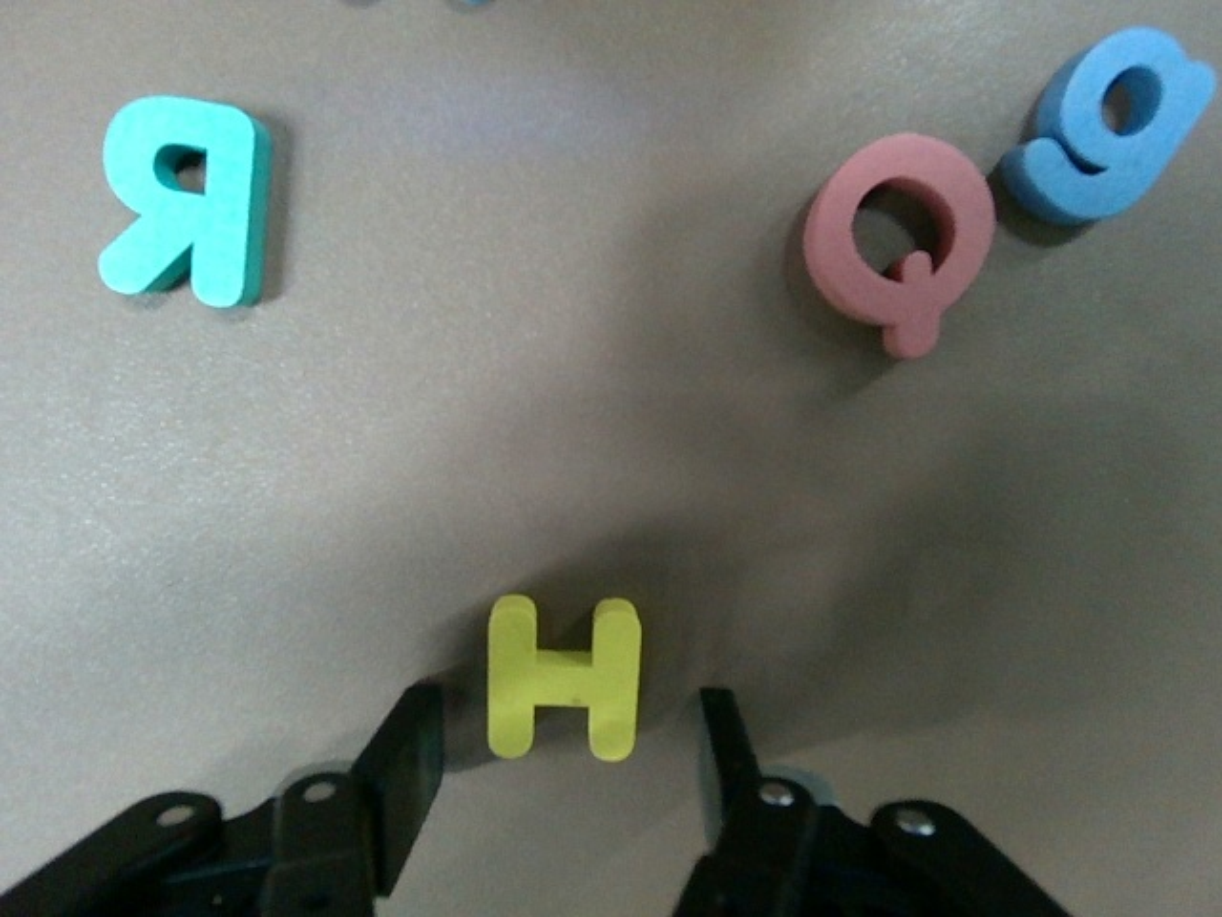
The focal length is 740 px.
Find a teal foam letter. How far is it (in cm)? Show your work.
Position in the image: (210, 234)
Edge pixels: (177, 282), (191, 99)
Size in pixels = sqrt((191 - 177)**2 + (282 - 99)**2) = 184 px
Real size ~ 3.1 cm
Depth = focal length * real size / size in pixels = 740 * 3.1 / 184 = 12.5 cm
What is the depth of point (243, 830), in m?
0.111
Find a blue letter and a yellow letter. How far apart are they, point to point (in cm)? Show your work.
Blue letter: pixel (1083, 170), depth ~ 13.3 cm
Yellow letter: pixel (527, 677), depth ~ 14.2 cm
Difference in the image plane ~ 13.9 cm
Depth difference = 14.2 - 13.3 = 0.9 cm
Total distance = sqrt(difference in the image plane**2 + depth difference**2) = sqrt(13.9**2 + 0.9**2) = 13.9 cm
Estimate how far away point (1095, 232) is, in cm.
13.7
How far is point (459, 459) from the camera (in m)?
0.142
